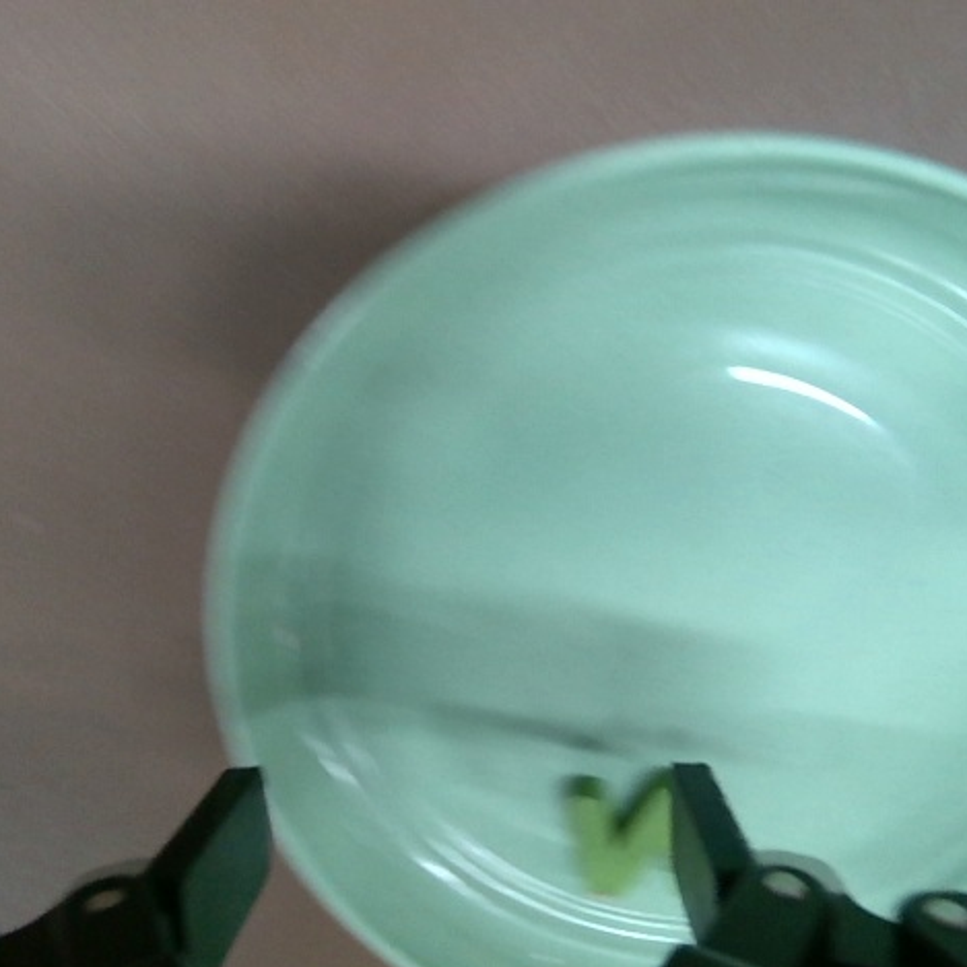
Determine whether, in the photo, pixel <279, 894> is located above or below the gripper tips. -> Pixel <279, 894> appears below the gripper tips in the photo.
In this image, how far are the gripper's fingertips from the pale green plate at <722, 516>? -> About 77 millimeters straight-line.
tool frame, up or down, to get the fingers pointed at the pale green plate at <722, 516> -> Go up.
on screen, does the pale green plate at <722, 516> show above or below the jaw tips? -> In the frame, the pale green plate at <722, 516> is above the jaw tips.
